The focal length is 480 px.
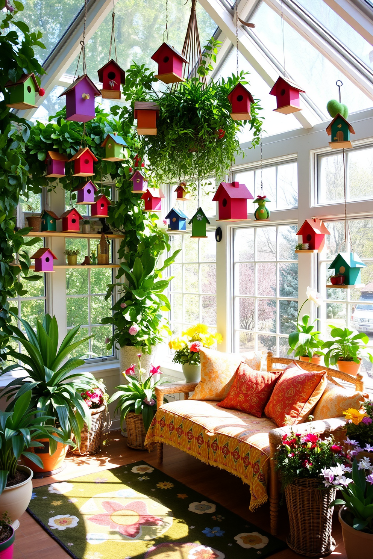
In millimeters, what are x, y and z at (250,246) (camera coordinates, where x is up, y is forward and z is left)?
(304, 4363, -589)

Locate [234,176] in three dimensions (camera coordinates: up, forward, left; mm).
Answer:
(969, 4469, -448)

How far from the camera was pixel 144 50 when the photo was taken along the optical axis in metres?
4.20

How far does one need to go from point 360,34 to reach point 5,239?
9.28ft

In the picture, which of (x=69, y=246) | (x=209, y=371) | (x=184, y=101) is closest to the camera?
(x=184, y=101)

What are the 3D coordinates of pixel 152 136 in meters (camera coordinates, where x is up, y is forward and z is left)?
(0.91, 3.02, 0.21)

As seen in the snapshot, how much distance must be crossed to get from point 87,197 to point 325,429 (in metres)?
2.47

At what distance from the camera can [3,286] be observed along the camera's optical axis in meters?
3.72

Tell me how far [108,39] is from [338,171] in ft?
7.16

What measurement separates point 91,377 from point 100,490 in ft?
3.25

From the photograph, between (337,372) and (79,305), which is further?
(79,305)

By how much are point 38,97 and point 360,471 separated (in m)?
3.71

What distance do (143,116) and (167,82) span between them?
0.30 metres

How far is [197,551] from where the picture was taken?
264cm

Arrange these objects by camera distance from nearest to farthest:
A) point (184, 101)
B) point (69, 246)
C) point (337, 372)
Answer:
point (184, 101), point (337, 372), point (69, 246)

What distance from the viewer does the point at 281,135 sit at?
3.92 metres

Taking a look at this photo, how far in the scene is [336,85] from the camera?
3.22m

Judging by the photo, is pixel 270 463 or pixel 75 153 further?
pixel 75 153

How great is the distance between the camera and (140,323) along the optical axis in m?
4.62

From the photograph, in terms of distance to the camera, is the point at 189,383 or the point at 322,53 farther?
the point at 189,383

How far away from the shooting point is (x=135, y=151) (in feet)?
14.5

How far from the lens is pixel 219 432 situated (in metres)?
3.19

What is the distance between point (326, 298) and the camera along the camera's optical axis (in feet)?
12.2
